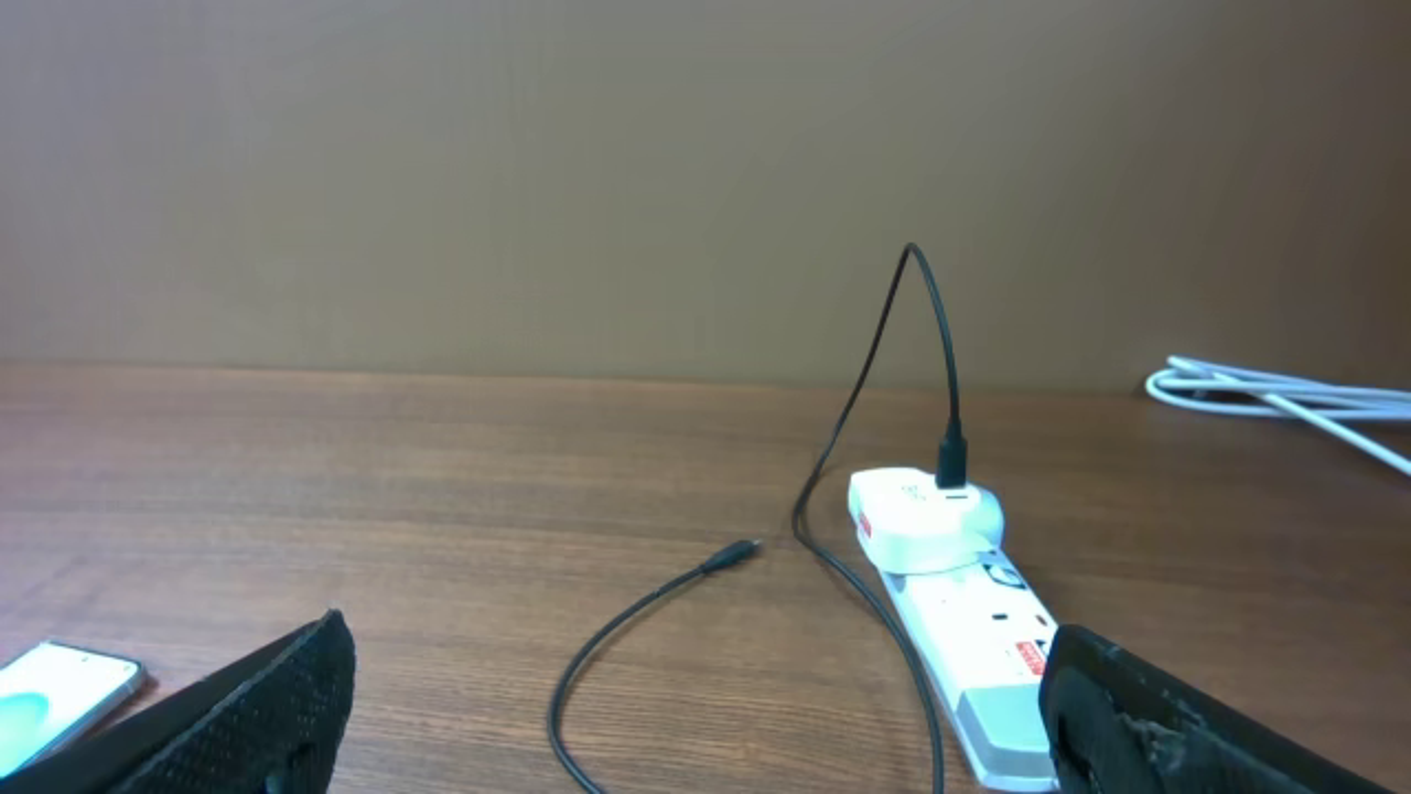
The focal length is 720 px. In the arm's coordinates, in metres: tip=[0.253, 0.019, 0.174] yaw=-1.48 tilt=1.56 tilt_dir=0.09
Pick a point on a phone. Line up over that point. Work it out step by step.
Phone: pixel (67, 684)
Spot straight below the gripper: below the picture
Error right in the picture ≈ -0.298 m
Error up in the picture ≈ 0.171 m
Picture right, in the arm's axes = (cos(yaw), sin(yaw)) = (cos(-1.48), sin(-1.48)) = (0.091, -0.996)
Picture up, in the arm's axes = (-sin(yaw), cos(yaw)) = (0.996, 0.091)
Move = error right * picture right + error up * picture up = -0.298 * (0.091, -0.996) + 0.171 * (0.996, 0.091) = (0.143, 0.312) m
Target = tip + move = (0.253, 0.019) + (0.143, 0.312) = (0.396, 0.331) m
Distance to move = sqrt(0.143^2 + 0.312^2) = 0.343 m
Already lined up (within 0.02 m)? 0.343 >= 0.02, so no
